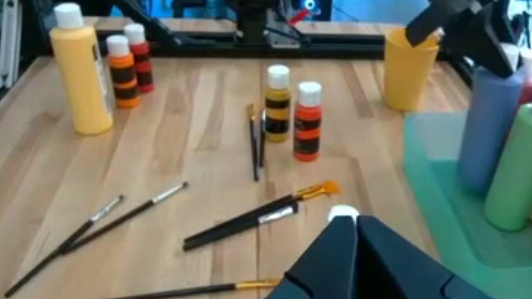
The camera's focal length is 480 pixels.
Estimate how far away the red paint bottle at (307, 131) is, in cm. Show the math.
Real span ≈ 9.8 cm
Opposite edges: (307, 82), (307, 160)
Apparent span = 160 - 82 = 78 px
Distance = focal length × real span / apparent span = 480 × 9.8 / 78 = 60.3 cm
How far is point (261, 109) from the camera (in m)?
0.70
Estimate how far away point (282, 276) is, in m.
0.45
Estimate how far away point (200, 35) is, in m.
0.85
